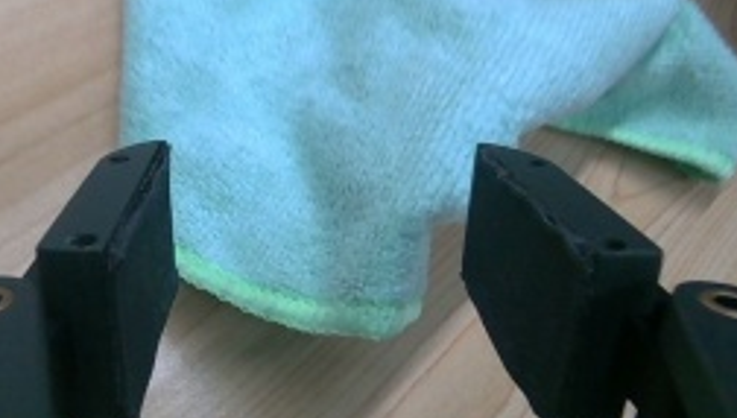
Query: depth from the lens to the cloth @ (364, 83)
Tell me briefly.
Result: Around 187 millimetres.
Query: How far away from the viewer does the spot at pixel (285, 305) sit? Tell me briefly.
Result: 139 millimetres or so.
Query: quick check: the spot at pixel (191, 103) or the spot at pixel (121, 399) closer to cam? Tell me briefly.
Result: Should be the spot at pixel (121, 399).
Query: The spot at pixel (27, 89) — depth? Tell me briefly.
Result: Roughly 166 millimetres.
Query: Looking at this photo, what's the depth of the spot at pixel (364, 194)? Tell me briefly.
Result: Around 160 millimetres.
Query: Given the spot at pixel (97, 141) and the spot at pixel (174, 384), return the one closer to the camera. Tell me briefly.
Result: The closer one is the spot at pixel (174, 384).
